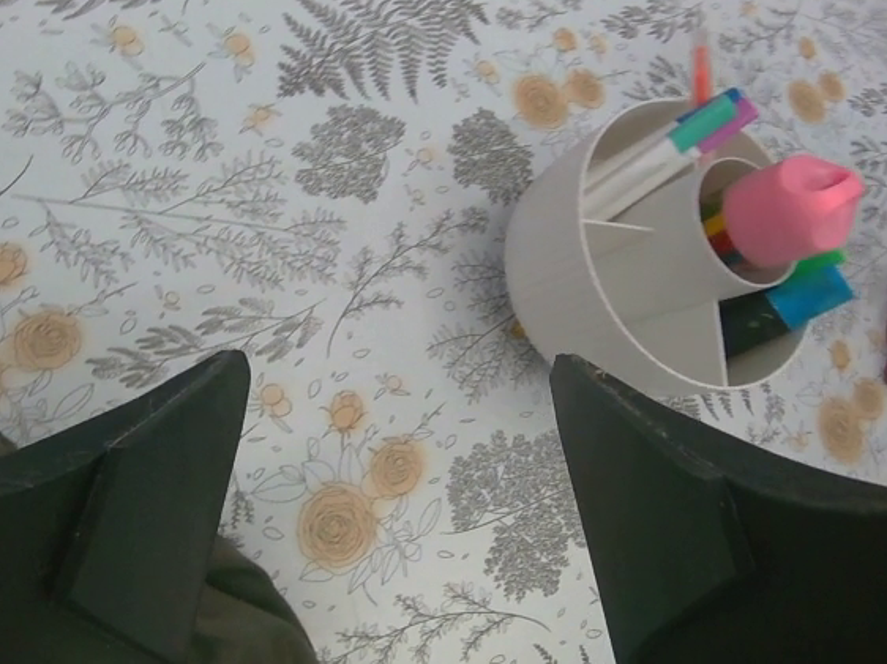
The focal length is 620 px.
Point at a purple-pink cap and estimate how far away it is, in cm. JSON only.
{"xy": [789, 210], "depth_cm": 24.2}
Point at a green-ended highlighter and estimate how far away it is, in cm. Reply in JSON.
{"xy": [643, 166], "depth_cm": 29.4}
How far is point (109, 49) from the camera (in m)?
0.32
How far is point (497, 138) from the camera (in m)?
0.39
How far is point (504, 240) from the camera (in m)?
0.37
